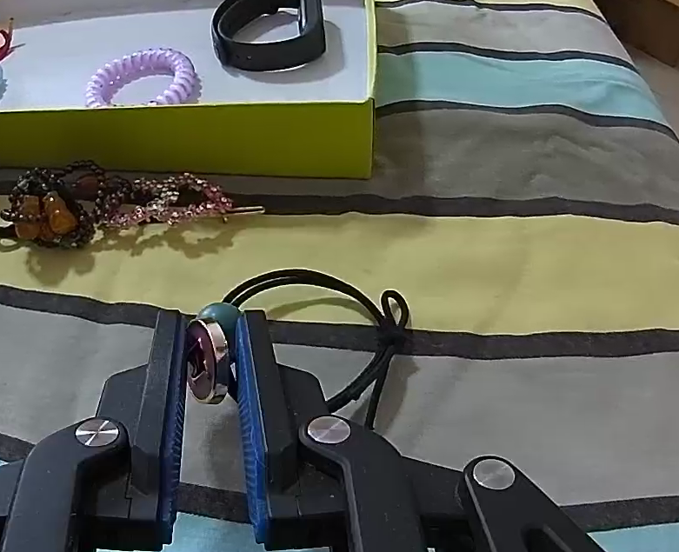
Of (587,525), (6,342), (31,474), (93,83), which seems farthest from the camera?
(93,83)

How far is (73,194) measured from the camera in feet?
0.568

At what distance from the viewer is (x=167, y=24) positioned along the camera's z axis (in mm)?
258

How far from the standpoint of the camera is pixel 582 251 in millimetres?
170

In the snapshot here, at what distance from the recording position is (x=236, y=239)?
6.88 inches

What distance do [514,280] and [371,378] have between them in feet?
0.184

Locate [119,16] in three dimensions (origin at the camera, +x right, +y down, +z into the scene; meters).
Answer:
(-0.124, -0.152, 0.267)

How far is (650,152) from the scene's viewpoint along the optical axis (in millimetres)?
195

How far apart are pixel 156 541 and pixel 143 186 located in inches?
5.49

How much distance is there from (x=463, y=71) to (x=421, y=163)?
66mm

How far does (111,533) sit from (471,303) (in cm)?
12.0

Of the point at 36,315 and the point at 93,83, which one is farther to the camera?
the point at 93,83

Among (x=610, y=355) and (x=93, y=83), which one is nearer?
(x=610, y=355)

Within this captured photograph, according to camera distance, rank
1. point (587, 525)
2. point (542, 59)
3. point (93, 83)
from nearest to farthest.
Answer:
1. point (587, 525)
2. point (93, 83)
3. point (542, 59)

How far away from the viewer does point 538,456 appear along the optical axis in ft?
0.431

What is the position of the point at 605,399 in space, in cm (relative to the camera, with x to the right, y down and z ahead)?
(7.9, 3.7, 14.0)

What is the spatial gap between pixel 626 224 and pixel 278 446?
0.503 feet

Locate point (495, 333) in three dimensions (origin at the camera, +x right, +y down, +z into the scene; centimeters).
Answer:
(4.6, 1.8, 15.4)

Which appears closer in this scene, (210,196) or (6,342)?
(6,342)

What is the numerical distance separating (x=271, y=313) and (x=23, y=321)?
0.081 m

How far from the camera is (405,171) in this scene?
0.624 feet

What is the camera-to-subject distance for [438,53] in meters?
0.235

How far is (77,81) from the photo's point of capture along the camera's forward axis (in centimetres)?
22.7
